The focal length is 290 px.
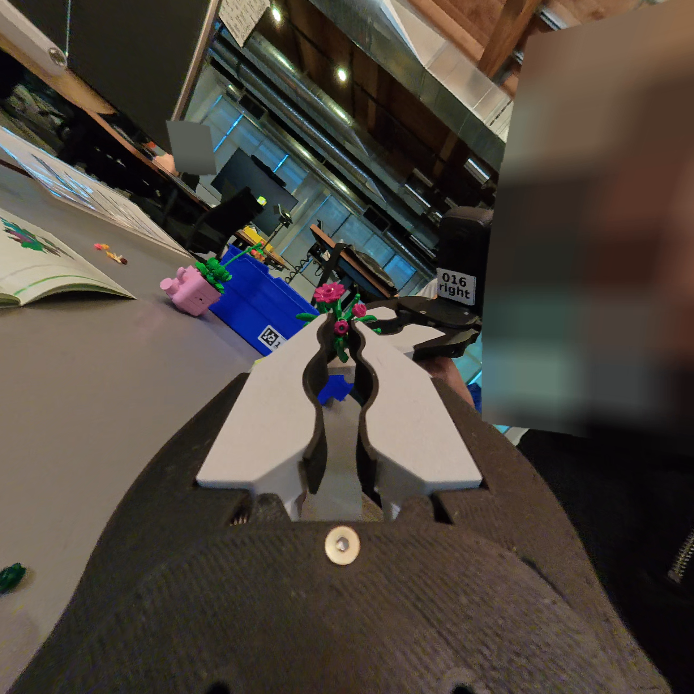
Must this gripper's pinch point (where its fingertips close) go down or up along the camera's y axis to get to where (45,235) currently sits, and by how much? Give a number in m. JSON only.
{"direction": "up", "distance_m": 0.093}

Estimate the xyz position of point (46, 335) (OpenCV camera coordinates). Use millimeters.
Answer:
(-199, -8, 193)

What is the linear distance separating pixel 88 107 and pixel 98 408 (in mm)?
336

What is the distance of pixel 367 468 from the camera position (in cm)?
7.5

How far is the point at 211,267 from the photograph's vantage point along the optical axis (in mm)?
379

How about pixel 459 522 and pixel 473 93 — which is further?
pixel 473 93

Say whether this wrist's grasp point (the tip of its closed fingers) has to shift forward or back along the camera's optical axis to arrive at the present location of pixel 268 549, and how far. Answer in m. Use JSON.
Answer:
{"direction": "back", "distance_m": 0.103}

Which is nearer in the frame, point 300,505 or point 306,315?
point 306,315

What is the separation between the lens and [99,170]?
2.18 m

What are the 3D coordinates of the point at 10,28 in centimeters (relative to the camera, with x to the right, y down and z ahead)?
(-26.5, -25.1, 22.9)

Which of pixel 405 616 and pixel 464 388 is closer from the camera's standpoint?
pixel 405 616

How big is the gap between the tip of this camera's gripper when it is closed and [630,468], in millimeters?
259

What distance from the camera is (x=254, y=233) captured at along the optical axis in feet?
13.68

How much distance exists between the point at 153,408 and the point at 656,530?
35.5 cm

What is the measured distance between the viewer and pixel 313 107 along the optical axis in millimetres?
4622

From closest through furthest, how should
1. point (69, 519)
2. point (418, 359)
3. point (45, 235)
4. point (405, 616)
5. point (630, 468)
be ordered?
1. point (405, 616)
2. point (69, 519)
3. point (418, 359)
4. point (630, 468)
5. point (45, 235)

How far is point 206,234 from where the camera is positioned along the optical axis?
2151 millimetres

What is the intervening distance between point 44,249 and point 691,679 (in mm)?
492

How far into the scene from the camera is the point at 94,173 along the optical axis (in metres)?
2.21

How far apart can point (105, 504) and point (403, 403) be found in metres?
0.15

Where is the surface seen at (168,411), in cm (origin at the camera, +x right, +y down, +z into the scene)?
(-13.3, 4.8, 21.7)

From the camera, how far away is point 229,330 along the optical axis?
0.46m

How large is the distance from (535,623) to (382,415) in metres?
0.05

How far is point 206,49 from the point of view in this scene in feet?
1.28

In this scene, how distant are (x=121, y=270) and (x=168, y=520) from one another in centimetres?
40.1

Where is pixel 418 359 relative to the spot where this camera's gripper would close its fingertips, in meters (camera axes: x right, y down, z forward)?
(0.050, 0.023, 0.051)

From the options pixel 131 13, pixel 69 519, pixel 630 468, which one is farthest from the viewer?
pixel 131 13
